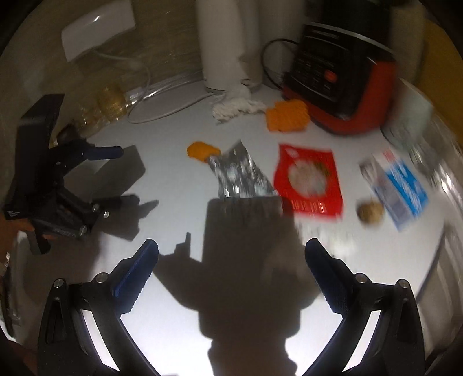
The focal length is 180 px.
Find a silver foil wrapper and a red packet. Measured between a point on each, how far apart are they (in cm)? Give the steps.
Silver foil wrapper: at (240, 178), depth ≈ 21.6 cm
Red packet: at (306, 175), depth ≈ 21.1 cm
Gap in the image plane ≈ 8.4 cm
Depth gap = 21.6 - 21.1 = 0.5 cm
Straight-line distance = √(gap in the image plane² + depth gap²) = √(8.4² + 0.5²) = 8.4 cm
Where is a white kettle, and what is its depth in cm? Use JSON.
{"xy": [224, 46], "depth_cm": 27.0}
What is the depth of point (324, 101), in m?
0.240
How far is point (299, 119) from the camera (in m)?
0.250
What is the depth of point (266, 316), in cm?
13.1
